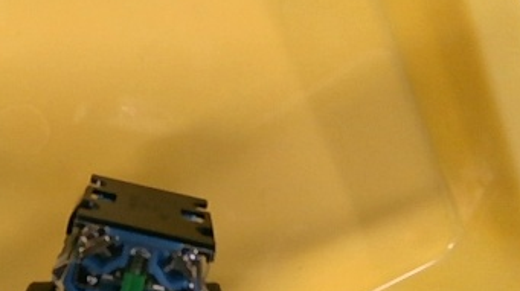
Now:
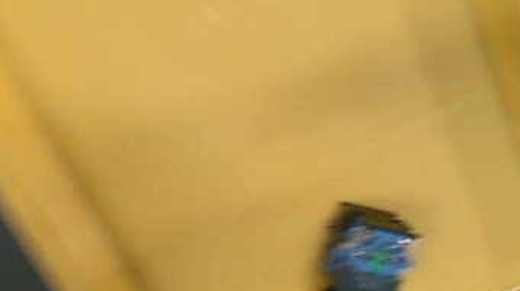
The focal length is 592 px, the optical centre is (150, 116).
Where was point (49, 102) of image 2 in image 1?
out of view
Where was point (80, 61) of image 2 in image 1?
out of view
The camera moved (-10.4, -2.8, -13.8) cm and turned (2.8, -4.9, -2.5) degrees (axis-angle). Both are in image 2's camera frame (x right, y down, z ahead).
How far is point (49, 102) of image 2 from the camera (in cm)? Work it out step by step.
Match in image 1: out of view, so can't triangulate
Depth ≈ 29.3 cm
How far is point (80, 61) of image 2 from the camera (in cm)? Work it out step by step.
Match in image 1: out of view, so can't triangulate
Depth ≈ 28.7 cm
